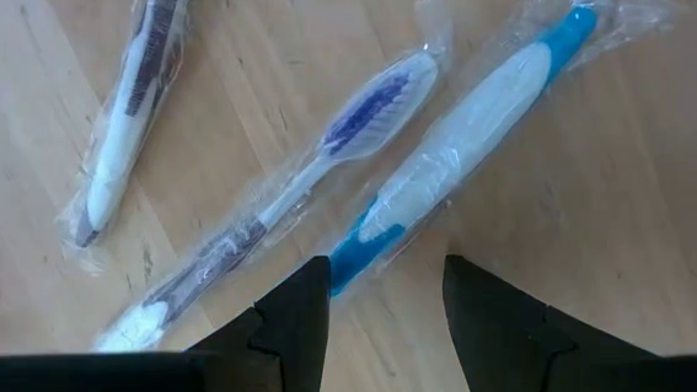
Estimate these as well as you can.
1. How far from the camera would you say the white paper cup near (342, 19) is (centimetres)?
I can't tell, because I don't see any white paper cup.
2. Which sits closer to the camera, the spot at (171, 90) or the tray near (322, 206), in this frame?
No tray in view, so I can't say.
3. Find a blue-handled toothbrush and give the pixel.
(467, 140)
4. Order the spot at (634, 170) and the spot at (245, 219) by distance to the camera: which is closest?
The spot at (634, 170) sits closer.
5. Tell me how far it is between the spot at (546, 237) and the spot at (21, 102). Give it in centimetres.
About 17.5 cm.
